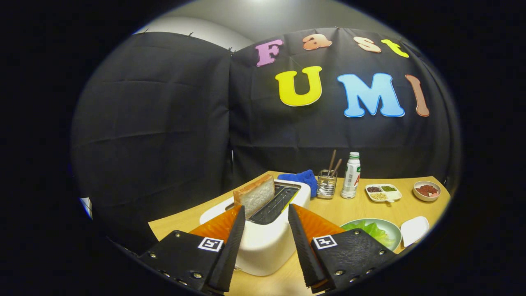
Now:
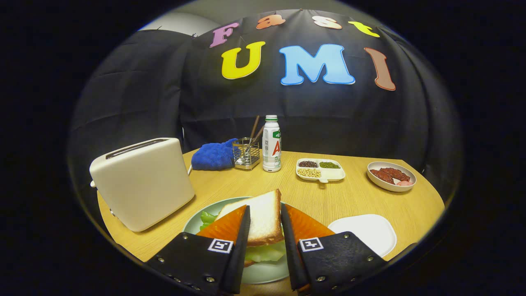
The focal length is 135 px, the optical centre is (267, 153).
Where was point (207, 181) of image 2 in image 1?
hidden
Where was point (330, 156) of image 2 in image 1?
[384, 179]
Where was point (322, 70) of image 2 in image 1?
[379, 102]
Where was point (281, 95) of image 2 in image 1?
[345, 126]
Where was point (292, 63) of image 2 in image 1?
[352, 94]
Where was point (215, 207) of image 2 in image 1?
hidden
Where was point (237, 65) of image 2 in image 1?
[297, 92]
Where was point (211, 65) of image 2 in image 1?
[263, 87]
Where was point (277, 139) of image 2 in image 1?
[359, 173]
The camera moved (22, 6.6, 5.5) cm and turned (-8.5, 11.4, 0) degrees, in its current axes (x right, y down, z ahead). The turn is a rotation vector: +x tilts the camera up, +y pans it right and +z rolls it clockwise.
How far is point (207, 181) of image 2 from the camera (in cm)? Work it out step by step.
Same point in image 1: hidden, so can't triangulate
Estimated depth: about 37.7 cm
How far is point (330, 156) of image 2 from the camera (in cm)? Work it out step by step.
Same point in image 1: (384, 179)
Lens distortion: too large to triangulate
Estimated depth: about 59.3 cm
